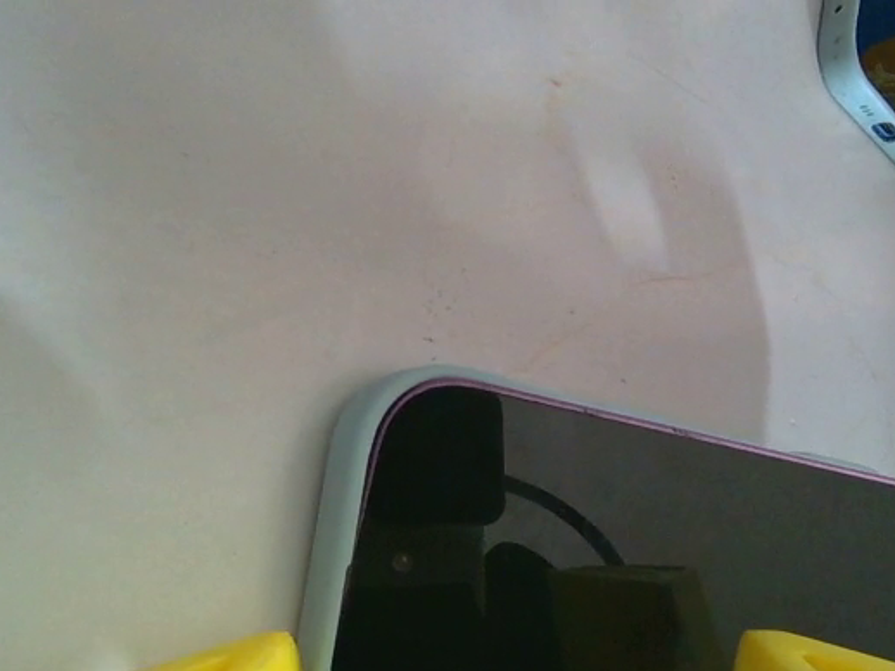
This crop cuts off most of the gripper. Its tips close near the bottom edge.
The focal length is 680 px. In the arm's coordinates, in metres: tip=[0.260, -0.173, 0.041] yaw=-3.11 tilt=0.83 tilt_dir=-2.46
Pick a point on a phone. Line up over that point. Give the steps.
Phone: pixel (888, 52)
Spot straight below the gripper: (453, 640)
Offset right in the image ≈ 0.158 m
Offset up in the image ≈ 0.143 m
Image right, in the arm's axes = (cos(yaw), sin(yaw)) = (cos(-3.11), sin(-3.11)) = (-1.000, -0.032)
Image up, in the arm's axes = (-sin(yaw), cos(yaw)) = (0.032, -1.000)
Move = offset right × image right + offset up × image up = 0.158 × (-1.000, -0.032) + 0.143 × (0.032, -1.000) = (-0.153, -0.148) m
New position = tip + move = (0.260, -0.173) + (-0.153, -0.148) = (0.107, -0.321) m
Distance to move = √((-0.153)² + (-0.148)²) = 0.213 m
Lined up before the move (within 0.02 m)? 0.213 ≥ 0.02, so no
